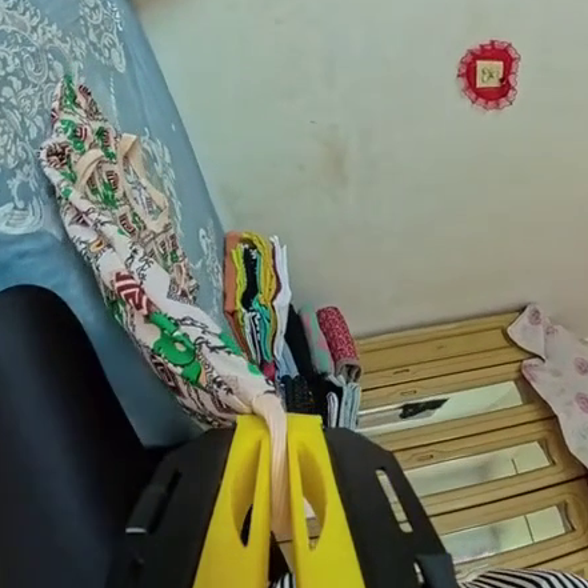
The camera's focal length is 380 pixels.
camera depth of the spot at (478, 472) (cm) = 201
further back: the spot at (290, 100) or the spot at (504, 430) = spot at (504, 430)
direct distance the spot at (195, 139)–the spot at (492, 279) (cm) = 204
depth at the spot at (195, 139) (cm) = 156
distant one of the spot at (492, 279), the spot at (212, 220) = spot at (492, 279)
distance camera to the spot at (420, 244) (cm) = 220
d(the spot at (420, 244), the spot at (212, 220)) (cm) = 120
